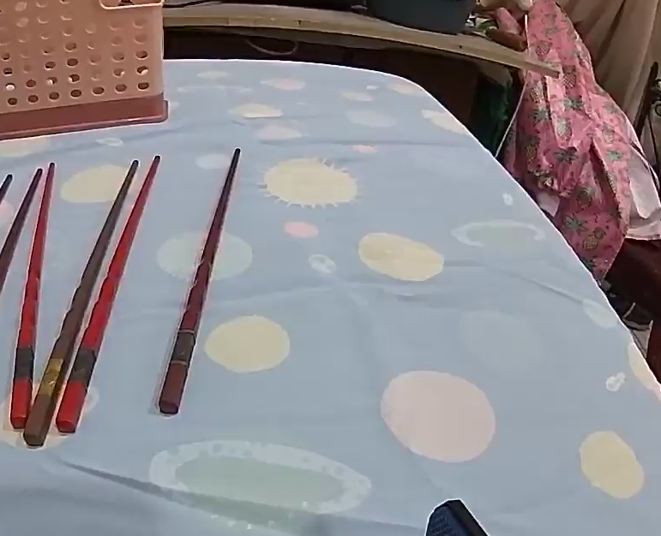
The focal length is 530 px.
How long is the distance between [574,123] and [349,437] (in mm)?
1036

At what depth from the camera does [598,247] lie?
1025 millimetres

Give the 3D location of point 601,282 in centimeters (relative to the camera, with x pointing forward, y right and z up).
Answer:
(106.4, 60.0, -0.7)

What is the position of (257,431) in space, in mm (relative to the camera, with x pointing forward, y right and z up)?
(182, -25, -58)

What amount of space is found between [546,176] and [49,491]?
1.062m

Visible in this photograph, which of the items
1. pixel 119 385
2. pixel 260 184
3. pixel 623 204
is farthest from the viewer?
pixel 623 204

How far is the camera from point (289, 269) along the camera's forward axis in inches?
10.53

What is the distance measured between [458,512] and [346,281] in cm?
16.9

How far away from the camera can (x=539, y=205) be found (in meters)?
1.054

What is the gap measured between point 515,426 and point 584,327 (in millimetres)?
96

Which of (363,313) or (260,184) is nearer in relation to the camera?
(363,313)

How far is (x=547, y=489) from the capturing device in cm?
17.8

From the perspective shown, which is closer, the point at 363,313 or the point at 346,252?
the point at 363,313

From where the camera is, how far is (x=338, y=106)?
0.506 meters

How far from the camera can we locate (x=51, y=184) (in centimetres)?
31.8

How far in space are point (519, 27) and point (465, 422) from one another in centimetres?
128.2

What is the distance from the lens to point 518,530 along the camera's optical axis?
162 millimetres

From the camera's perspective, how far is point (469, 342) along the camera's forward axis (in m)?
0.240

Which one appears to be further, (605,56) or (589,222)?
(605,56)

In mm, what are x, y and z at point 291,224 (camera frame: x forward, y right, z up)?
(303, -21, 25)

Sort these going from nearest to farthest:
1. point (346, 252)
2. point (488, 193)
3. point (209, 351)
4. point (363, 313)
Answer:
point (209, 351) < point (363, 313) < point (346, 252) < point (488, 193)

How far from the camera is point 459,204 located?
359 millimetres

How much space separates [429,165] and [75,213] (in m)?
0.259
